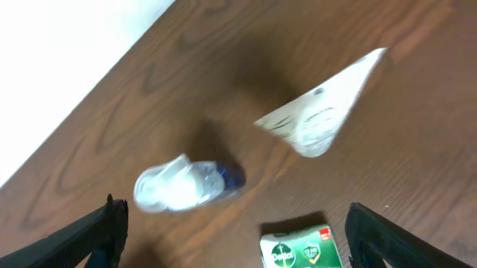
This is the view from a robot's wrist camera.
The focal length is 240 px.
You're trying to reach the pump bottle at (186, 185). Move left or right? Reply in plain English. It's left for the pump bottle at (186, 185).
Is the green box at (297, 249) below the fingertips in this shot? Yes.
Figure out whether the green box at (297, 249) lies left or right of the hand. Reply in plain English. right
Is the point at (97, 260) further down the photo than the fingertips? Yes.
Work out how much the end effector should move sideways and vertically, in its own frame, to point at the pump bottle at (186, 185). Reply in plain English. Move 44 mm to the left and 59 mm down.
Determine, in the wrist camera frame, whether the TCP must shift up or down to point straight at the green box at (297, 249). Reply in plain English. The gripper should go down.
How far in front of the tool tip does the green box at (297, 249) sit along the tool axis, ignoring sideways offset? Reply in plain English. Close to 127 mm.
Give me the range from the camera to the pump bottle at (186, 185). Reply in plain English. Estimated at 212 mm.
